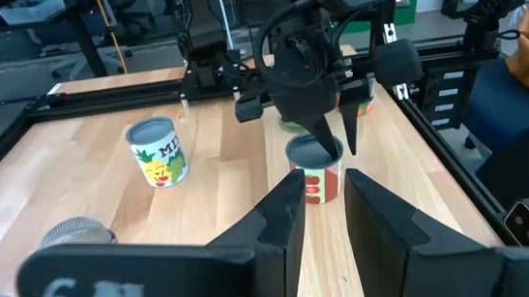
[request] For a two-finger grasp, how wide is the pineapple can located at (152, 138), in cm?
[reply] roughly 5.9 centimeters
